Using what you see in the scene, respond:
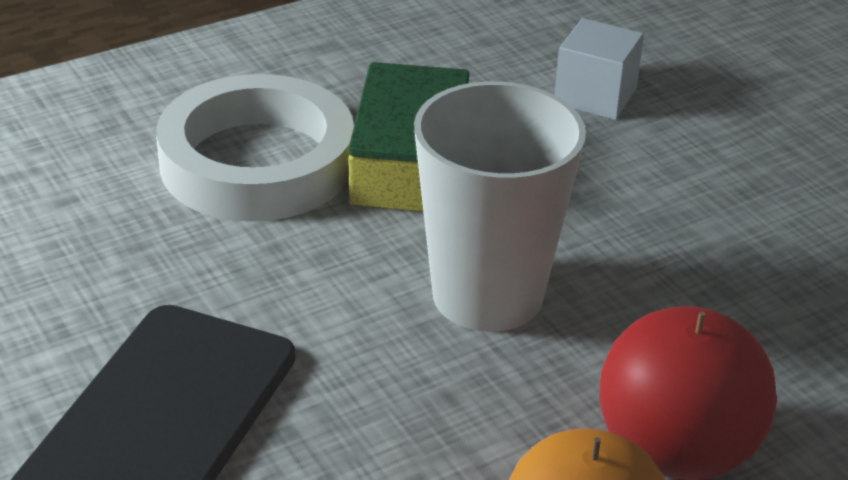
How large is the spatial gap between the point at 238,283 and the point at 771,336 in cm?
26.0

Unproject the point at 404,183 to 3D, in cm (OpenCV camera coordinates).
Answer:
(-1.0, -2.9, 77.4)

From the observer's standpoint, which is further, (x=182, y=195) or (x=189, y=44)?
(x=189, y=44)

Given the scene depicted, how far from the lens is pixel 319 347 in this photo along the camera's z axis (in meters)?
0.701

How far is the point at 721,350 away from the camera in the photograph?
60.8 cm

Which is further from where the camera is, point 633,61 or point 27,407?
point 633,61

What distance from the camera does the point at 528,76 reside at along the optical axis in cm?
89.5

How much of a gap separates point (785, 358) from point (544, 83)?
0.842ft

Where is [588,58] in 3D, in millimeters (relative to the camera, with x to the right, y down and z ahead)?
(93, -102, 844)

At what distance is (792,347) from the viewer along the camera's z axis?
0.711 metres

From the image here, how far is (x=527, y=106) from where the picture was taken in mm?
704

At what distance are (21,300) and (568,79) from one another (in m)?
0.332

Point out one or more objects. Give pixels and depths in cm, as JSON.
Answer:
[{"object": "block", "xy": [598, 68], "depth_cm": 84.5}, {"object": "cup", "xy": [495, 213], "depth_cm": 65.8}]

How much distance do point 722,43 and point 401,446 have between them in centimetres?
40.2

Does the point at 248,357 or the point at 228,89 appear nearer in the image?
the point at 248,357

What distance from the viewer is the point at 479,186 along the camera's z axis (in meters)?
0.649

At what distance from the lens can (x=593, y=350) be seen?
0.705 metres

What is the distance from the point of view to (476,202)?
65.6 centimetres
